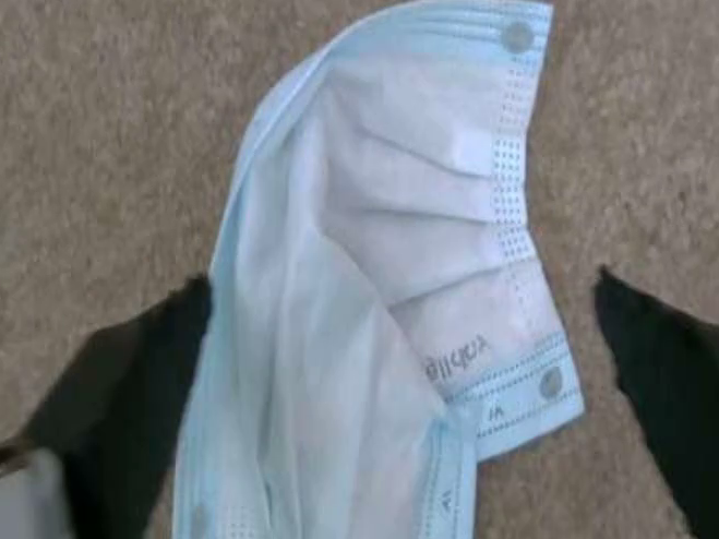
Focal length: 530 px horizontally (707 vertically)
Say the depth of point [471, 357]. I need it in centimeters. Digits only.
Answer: 14.9
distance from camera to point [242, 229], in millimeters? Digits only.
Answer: 137
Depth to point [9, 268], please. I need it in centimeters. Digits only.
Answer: 16.7
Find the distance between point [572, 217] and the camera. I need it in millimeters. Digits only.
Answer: 158
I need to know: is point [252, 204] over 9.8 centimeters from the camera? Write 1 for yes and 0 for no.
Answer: 1
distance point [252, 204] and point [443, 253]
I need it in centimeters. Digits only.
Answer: 5.4
